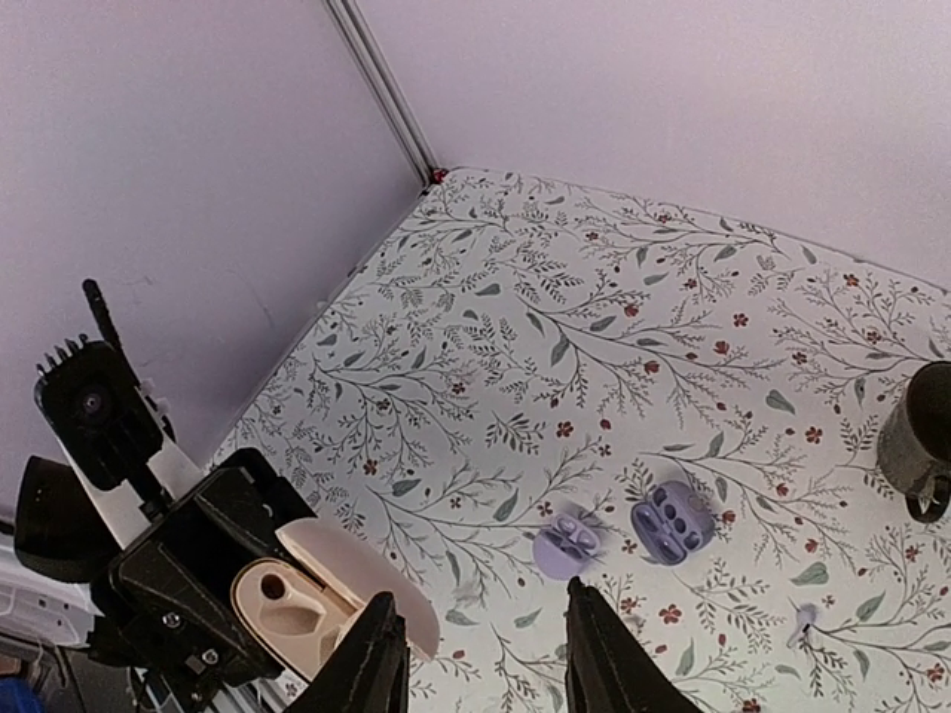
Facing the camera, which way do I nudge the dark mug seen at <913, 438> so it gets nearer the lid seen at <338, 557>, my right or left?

right

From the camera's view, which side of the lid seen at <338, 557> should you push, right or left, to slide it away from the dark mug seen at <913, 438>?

right

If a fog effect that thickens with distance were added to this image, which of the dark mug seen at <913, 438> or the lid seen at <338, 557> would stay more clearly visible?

the lid

